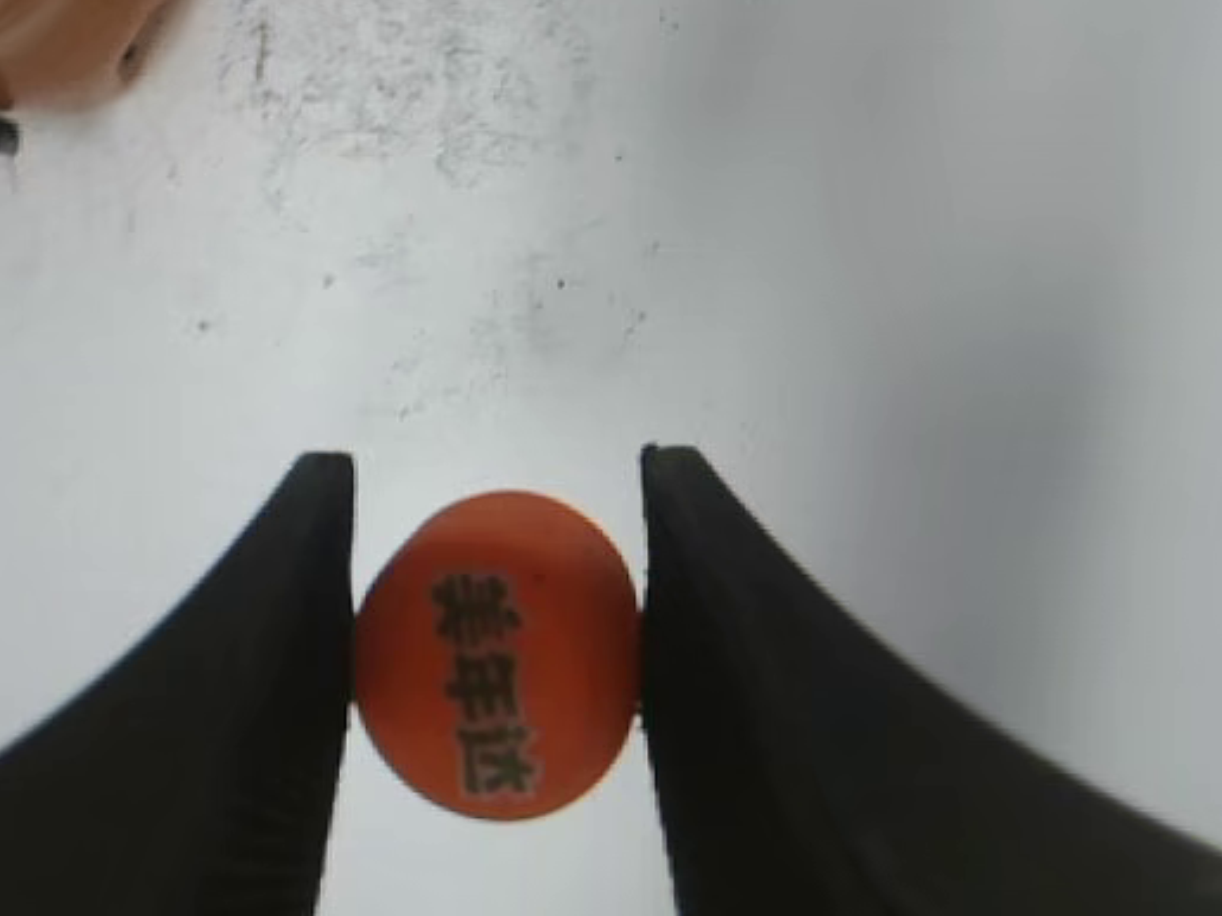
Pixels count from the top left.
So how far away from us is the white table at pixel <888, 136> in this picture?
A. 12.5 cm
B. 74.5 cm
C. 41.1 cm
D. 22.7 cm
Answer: D
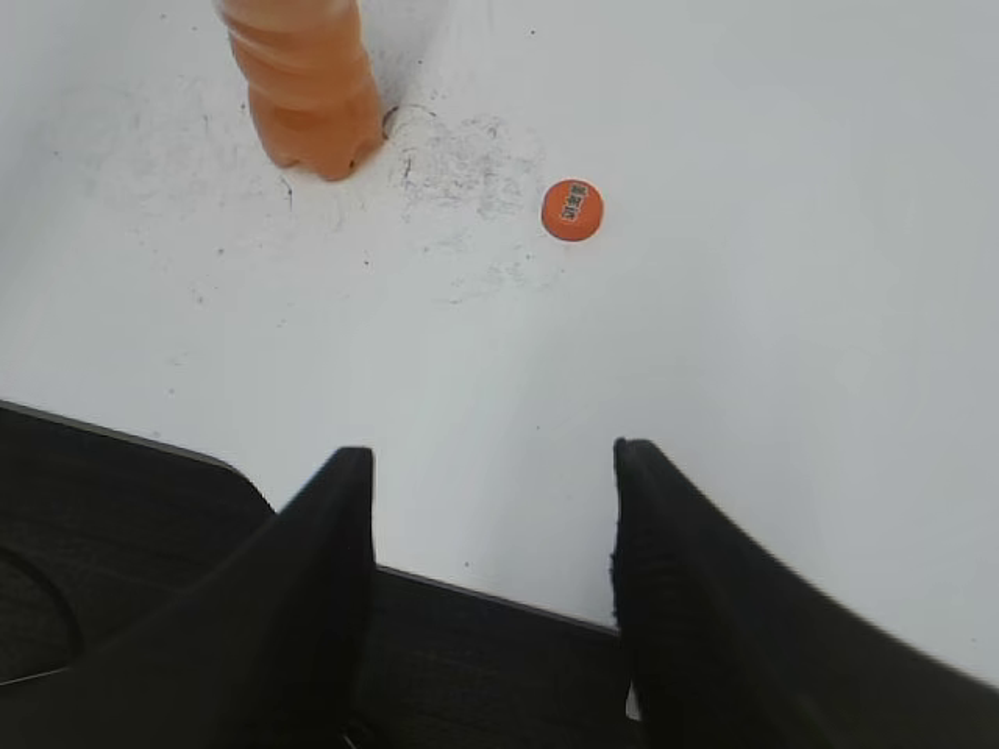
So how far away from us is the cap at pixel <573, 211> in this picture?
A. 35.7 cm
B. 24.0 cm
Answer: A
